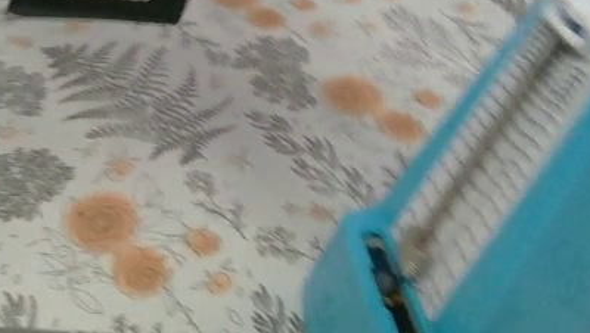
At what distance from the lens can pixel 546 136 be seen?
18.9 centimetres

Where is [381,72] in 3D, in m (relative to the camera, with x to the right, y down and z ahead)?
(0.061, -0.068, 0.470)

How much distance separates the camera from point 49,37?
0.451 meters

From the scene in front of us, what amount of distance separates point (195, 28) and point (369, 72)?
5.32 inches

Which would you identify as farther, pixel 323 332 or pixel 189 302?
pixel 189 302

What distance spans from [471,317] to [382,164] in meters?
0.186

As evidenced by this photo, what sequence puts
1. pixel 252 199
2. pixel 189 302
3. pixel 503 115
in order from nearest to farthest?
pixel 503 115, pixel 189 302, pixel 252 199

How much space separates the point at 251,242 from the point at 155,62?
0.169m

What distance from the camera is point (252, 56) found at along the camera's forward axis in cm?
46.5

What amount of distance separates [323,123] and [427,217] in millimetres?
191

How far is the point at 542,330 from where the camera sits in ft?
0.773

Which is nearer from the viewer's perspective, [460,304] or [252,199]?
[460,304]

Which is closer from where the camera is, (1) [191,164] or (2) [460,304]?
(2) [460,304]

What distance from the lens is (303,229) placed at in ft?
1.183

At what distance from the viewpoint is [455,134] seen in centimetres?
23.1

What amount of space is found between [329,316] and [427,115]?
0.199 meters

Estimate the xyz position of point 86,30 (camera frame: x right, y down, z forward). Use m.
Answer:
(-0.158, -0.103, 0.463)

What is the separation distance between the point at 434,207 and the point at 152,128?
218 millimetres

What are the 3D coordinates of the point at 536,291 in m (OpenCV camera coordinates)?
(0.077, 0.040, 0.217)

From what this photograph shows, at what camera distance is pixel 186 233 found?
0.347 m

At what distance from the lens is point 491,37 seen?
52.0 centimetres

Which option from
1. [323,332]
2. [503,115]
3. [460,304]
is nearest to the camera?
[503,115]

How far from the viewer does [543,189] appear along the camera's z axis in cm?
19.4
